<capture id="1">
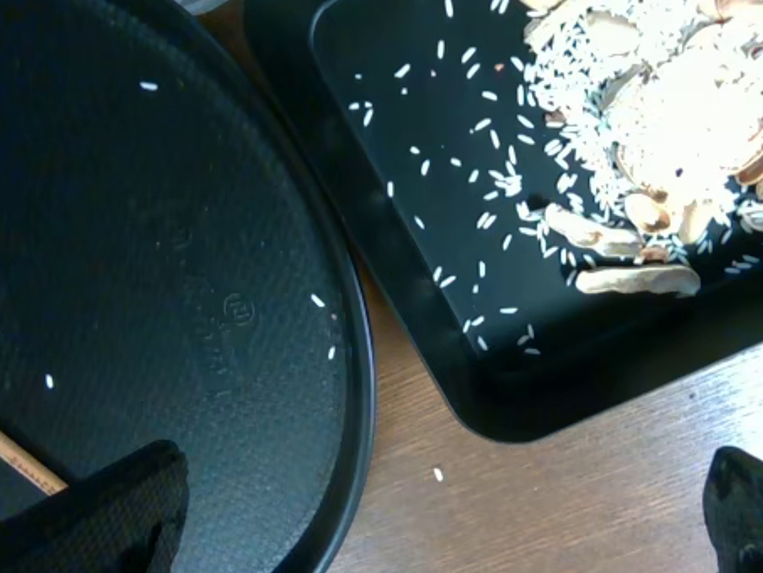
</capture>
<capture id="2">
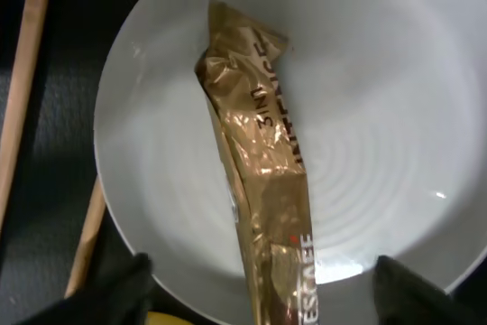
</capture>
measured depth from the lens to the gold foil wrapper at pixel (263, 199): 0.128 metres.
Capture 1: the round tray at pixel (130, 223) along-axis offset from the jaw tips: 0.147 metres.
